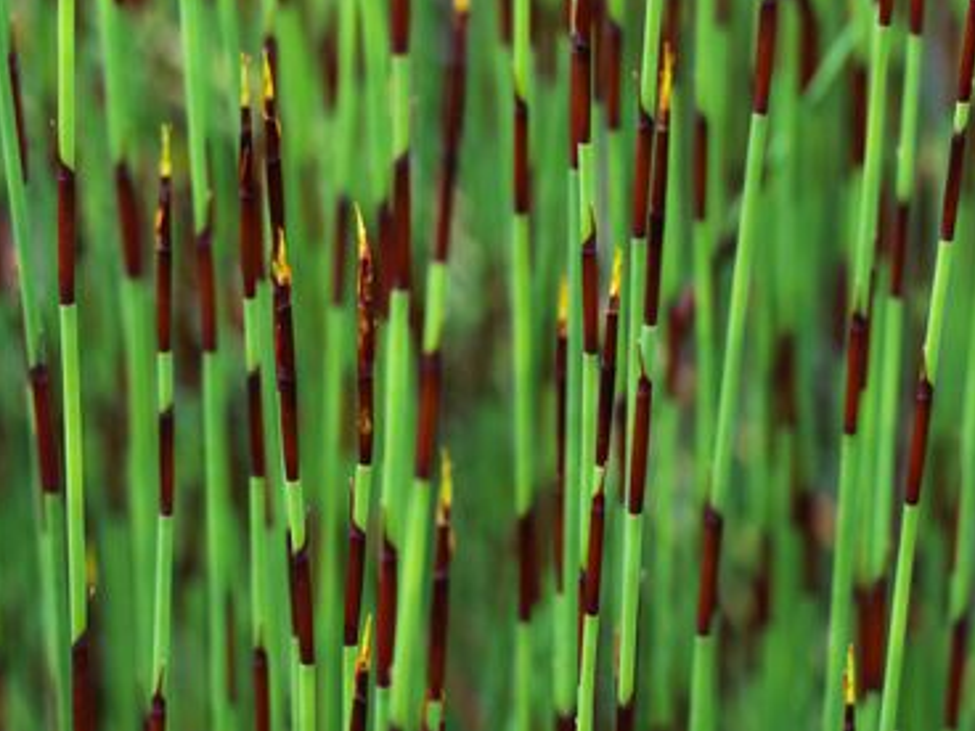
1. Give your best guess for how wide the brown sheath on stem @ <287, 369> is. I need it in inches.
about 0.2 in
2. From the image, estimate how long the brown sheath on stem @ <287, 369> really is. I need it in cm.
about 6.5 cm
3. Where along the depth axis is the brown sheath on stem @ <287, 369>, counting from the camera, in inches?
about 36.6 in
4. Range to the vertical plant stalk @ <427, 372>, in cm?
about 99.5 cm
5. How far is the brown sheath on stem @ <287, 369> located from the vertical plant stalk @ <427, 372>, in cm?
about 7.5 cm
